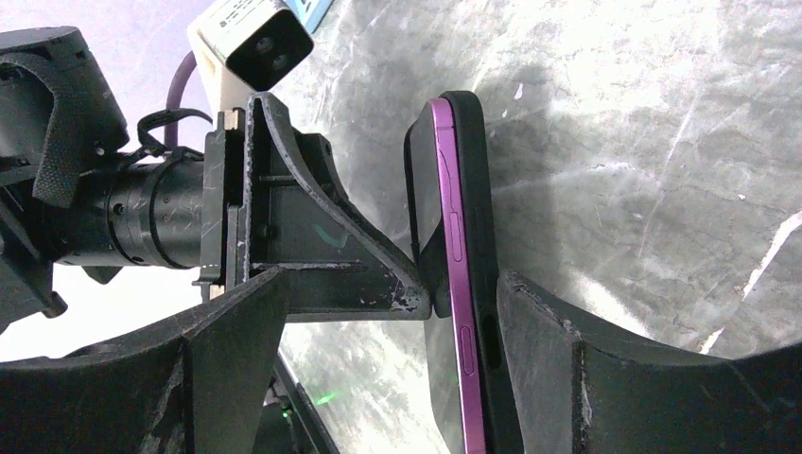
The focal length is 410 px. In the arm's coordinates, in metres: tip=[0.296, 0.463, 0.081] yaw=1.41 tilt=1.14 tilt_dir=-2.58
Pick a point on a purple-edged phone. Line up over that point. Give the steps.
Purple-edged phone: pixel (429, 144)
Going straight down, the gripper lands at: (510, 257)
Error right in the image ≈ -0.006 m
Error up in the image ≈ 0.049 m
Image right, in the arm's axes = (cos(yaw), sin(yaw)) = (cos(1.41), sin(1.41)) = (0.160, 0.987)
Image up, in the arm's axes = (-sin(yaw), cos(yaw)) = (-0.987, 0.160)
Move = error right · image right + error up · image up = -0.006 · (0.160, 0.987) + 0.049 · (-0.987, 0.160) = (-0.049, 0.002) m
Goal = tip + move = (0.296, 0.463) + (-0.049, 0.002) = (0.247, 0.465) m
Distance to move = √((-0.049)² + 0.002²) = 0.049 m
Lined up to begin with (within 0.02 m)? 0.049 ≥ 0.02, so no
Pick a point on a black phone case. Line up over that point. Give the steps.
Black phone case: pixel (502, 427)
Going straight down, the gripper lands at: (510, 257)
Error right in the image ≈ 0.031 m
Error up in the image ≈ -0.052 m
Image right, in the arm's axes = (cos(yaw), sin(yaw)) = (cos(1.41), sin(1.41)) = (0.160, 0.987)
Image up, in the arm's axes = (-sin(yaw), cos(yaw)) = (-0.987, 0.160)
Move = error right · image right + error up · image up = 0.031 · (0.160, 0.987) + (-0.052) · (-0.987, 0.160) = (0.056, 0.022) m
Goal = tip + move = (0.296, 0.463) + (0.056, 0.022) = (0.352, 0.485) m
Distance to move = √(0.056² + 0.022²) = 0.060 m
Lined up to begin with (within 0.02 m)? 0.060 ≥ 0.02, so no
